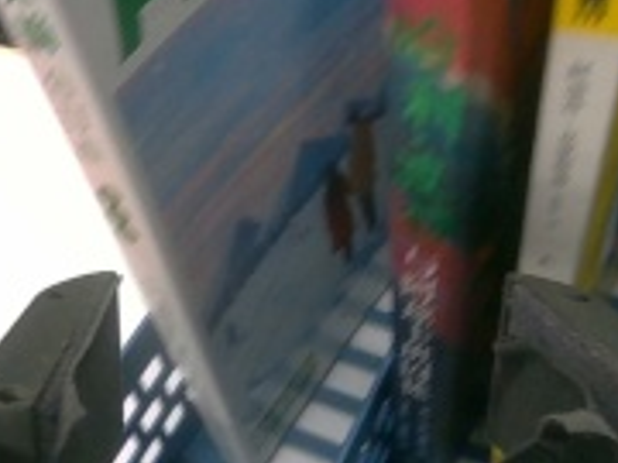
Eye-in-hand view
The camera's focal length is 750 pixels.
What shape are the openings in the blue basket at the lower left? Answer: They look like small, roughly four-sided holes with slanted edges.
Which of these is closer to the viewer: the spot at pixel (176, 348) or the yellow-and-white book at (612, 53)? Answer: yellow-and-white book at (612, 53)
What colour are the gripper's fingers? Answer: Dark grey
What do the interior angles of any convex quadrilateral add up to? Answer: They add up to 360 degrees.
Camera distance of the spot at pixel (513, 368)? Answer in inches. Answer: 4.1
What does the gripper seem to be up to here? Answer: Reaching for a book
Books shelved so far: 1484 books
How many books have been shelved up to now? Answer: 1484 books
